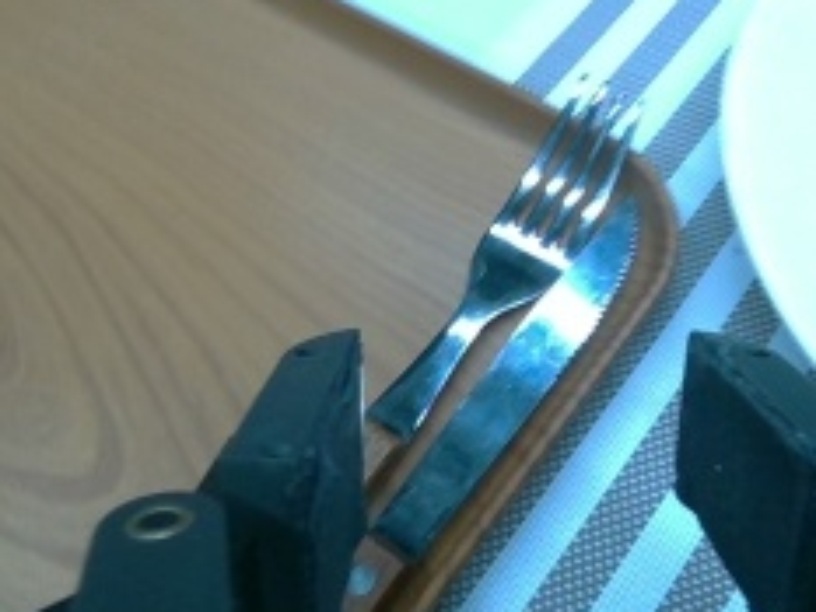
the knife longest visible dimension = 10 centimeters
